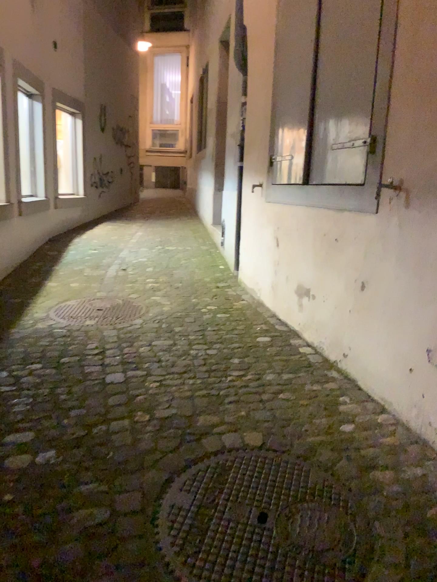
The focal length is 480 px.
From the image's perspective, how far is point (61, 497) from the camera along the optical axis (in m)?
1.70

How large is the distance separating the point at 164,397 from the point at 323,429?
0.77 metres

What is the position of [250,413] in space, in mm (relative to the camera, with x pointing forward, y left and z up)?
(2244, -152, -602)

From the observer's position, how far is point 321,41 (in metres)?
2.78

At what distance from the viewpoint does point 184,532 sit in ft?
5.21

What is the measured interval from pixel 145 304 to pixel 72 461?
1.91 metres

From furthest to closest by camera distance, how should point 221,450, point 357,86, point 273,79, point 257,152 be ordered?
point 257,152, point 273,79, point 357,86, point 221,450

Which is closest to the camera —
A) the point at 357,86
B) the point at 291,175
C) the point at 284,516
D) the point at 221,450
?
the point at 284,516

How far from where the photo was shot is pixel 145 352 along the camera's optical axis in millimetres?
2867

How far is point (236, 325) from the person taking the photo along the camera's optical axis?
11.0ft

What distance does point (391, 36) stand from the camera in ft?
7.11

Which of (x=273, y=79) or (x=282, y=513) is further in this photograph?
(x=273, y=79)

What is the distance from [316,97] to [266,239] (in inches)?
47.3

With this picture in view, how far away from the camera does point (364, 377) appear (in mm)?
2518

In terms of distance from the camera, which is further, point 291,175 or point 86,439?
point 291,175

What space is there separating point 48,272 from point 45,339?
1593 mm

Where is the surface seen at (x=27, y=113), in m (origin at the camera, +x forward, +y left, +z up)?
(4.66, 1.84, 1.65)

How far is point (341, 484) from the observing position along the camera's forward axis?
71.1 inches

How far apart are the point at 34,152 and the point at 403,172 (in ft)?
12.8

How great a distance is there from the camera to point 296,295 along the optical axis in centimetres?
326

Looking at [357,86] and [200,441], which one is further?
[357,86]

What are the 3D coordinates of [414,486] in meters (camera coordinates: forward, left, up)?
(1.80, -0.73, -0.75)

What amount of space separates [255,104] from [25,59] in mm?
2357
